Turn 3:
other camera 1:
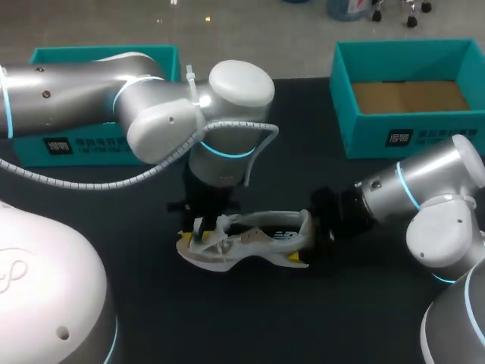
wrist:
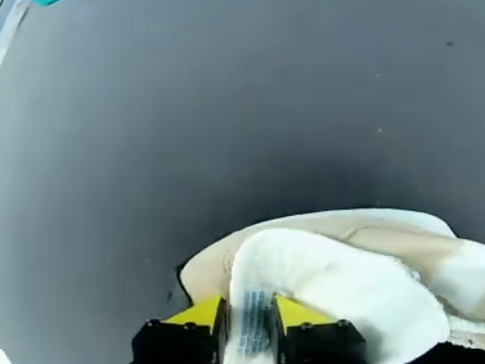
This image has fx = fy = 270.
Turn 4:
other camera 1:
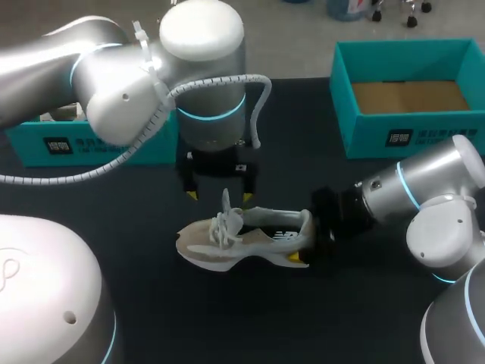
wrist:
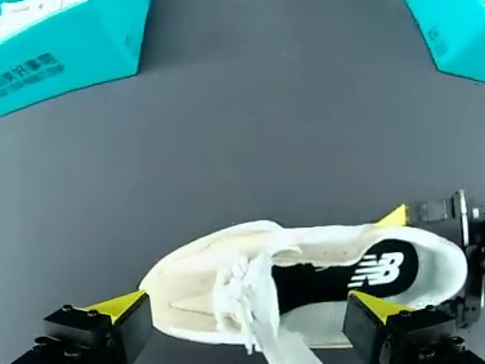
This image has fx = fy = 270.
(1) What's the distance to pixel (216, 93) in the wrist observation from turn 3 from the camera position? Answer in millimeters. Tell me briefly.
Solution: Around 173 millimeters.
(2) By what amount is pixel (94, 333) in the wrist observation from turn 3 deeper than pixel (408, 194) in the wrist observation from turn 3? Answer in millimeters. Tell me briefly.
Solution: by 69 millimeters
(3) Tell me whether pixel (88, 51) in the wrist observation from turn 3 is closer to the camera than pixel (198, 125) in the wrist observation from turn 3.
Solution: No.
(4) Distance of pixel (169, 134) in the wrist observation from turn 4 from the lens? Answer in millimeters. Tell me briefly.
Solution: Close to 294 millimeters.
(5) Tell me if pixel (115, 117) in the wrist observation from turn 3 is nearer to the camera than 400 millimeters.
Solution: Yes.
